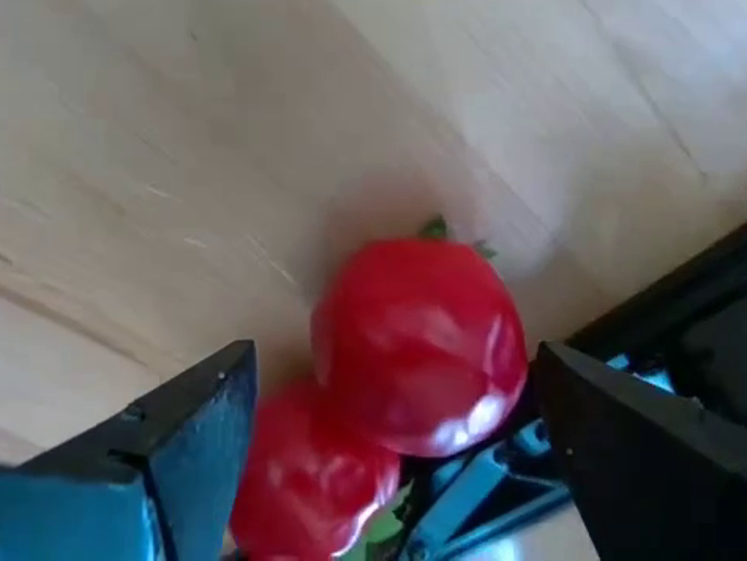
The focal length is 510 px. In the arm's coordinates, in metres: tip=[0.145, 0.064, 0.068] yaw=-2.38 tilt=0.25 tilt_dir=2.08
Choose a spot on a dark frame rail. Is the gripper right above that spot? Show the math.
Dark frame rail: at (722, 261)
Where the gripper would land: (407, 250)
Offset right in the image ≈ 0.105 m
Offset up in the image ≈ -0.014 m
Image right, in the arm's axes = (cos(yaw), sin(yaw)) = (cos(-2.38), sin(-2.38)) = (-0.724, -0.690)
Image up, in the arm's axes = (-sin(yaw), cos(yaw)) = (0.690, -0.724)
Move = offset right × image right + offset up × image up = 0.105 × (-0.724, -0.690) + (-0.014) × (0.690, -0.724) = (-0.086, -0.062) m
Goal = tip + move = (0.145, 0.064) + (-0.086, -0.062) = (0.059, 0.002) m
Distance to move = √((-0.086)² + (-0.062)²) = 0.106 m
Lined up (within 0.02 m)? 0.106 ≥ 0.02, so no
